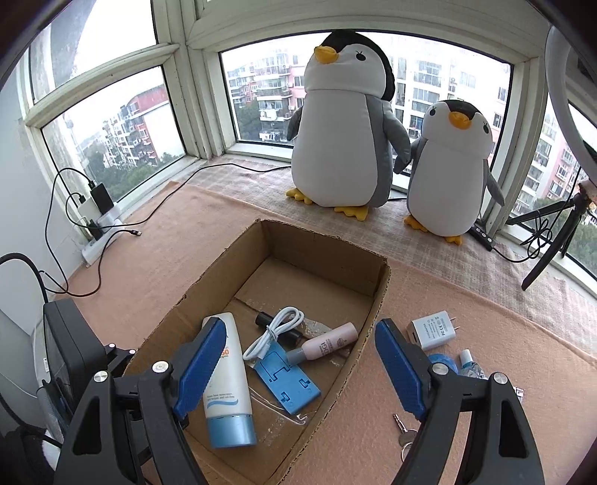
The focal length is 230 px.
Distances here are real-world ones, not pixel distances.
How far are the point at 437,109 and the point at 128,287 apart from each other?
20.82 inches

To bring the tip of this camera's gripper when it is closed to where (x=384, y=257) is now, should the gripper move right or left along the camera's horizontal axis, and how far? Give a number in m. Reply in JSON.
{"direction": "right", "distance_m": 0.082}

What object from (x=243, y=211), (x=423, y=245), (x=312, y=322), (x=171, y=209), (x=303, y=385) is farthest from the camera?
(x=171, y=209)

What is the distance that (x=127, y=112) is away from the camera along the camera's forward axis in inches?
14.37

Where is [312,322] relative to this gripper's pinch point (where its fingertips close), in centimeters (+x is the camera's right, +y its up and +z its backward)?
(1.3, -3.3, -11.3)

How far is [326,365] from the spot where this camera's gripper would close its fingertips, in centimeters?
11.1

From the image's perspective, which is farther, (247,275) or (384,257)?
(247,275)

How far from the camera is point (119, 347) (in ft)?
0.758

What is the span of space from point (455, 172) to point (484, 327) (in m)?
0.206

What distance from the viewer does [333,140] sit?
29.7cm

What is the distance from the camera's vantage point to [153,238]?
0.373m

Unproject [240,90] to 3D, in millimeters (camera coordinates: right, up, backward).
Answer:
(-155, 437, -468)

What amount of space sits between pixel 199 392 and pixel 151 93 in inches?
26.51

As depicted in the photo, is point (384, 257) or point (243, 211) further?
point (243, 211)

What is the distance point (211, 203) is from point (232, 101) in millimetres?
328

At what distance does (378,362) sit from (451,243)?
231 millimetres

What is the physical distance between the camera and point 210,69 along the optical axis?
0.402 meters

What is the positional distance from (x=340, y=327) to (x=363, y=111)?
0.894ft

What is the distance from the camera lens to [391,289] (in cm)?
26.8

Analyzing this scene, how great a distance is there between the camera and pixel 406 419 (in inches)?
6.54

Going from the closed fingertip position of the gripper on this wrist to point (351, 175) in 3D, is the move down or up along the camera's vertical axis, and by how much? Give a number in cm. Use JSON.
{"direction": "up", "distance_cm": 16.0}

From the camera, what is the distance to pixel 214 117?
0.508 m

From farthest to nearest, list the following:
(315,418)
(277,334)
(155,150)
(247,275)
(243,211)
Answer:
(155,150) → (243,211) → (247,275) → (277,334) → (315,418)

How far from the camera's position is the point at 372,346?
0.224 metres

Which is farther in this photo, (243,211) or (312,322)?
(243,211)

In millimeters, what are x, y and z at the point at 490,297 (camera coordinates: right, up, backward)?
(269, -55, -239)

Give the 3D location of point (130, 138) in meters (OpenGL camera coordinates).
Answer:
(-0.434, 0.307, -0.409)
